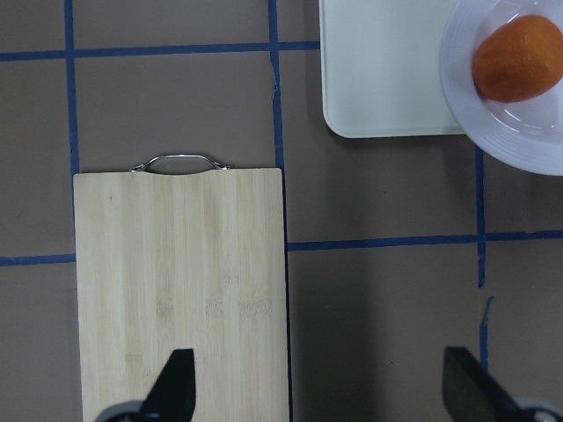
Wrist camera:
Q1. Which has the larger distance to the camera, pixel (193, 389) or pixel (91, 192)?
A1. pixel (91, 192)

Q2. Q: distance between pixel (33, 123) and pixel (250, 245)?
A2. 29.1cm

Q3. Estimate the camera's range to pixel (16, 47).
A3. 47.3cm

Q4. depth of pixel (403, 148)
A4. 48.8cm

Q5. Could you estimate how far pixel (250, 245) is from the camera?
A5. 47.2cm

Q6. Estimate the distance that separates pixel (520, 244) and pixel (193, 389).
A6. 47.2cm

